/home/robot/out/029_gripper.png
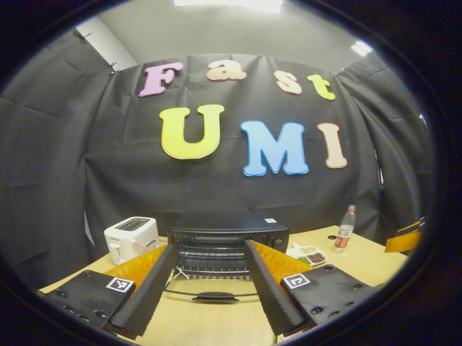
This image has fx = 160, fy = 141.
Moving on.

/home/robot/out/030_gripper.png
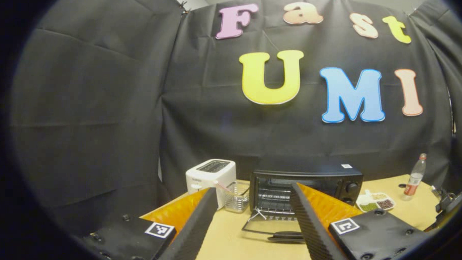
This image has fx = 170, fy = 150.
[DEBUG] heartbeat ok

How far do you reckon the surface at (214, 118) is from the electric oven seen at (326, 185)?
roughly 26.4 inches

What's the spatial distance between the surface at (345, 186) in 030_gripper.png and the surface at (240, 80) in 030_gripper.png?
roughly 29.4 inches

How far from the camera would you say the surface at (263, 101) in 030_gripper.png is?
roughly 30.9 inches

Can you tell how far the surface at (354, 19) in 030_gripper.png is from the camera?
roughly 21.8 inches

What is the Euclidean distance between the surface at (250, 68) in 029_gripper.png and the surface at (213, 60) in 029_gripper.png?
roughly 11.1 inches

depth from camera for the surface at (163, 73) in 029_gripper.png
roughly 32.8 inches

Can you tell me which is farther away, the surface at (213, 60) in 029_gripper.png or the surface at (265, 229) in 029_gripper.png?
the surface at (213, 60) in 029_gripper.png

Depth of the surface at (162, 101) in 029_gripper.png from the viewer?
roughly 29.9 inches

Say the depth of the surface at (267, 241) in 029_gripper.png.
roughly 15.3 inches

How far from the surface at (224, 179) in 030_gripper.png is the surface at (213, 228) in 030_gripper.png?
roughly 8.1 inches

